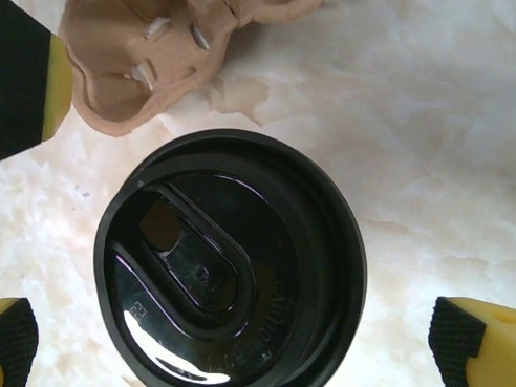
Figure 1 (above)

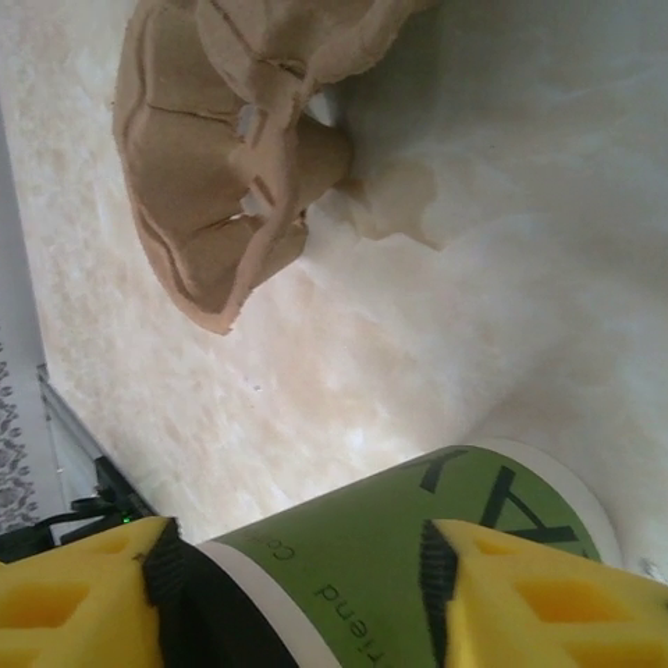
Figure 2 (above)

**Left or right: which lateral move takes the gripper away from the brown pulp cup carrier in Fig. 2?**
right

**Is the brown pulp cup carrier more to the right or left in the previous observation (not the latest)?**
left

